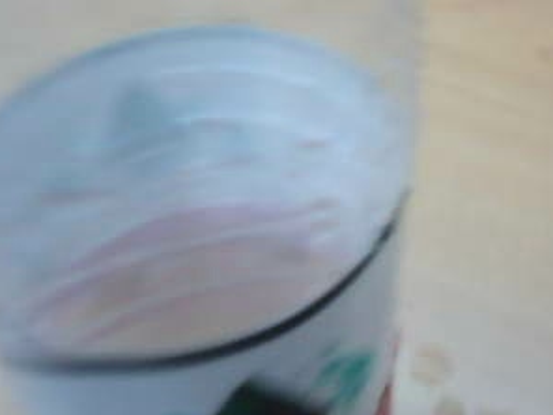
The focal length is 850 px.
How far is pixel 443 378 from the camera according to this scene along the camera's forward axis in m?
0.243

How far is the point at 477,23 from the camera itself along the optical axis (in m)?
0.370

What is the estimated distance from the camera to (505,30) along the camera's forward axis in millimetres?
365

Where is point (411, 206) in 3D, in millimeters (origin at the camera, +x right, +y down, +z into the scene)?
(47, 0, 292)

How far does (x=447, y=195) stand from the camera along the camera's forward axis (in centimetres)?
29.5

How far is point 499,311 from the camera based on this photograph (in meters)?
0.258

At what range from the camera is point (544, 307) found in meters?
0.258

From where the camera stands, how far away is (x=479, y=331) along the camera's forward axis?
0.831 ft

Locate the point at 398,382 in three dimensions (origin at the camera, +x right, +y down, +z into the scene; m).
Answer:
(0.035, 0.049, 0.242)

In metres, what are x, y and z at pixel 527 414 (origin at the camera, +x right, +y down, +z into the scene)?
(0.068, 0.056, 0.233)

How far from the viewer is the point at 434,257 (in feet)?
0.904

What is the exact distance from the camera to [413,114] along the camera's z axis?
32.6 centimetres
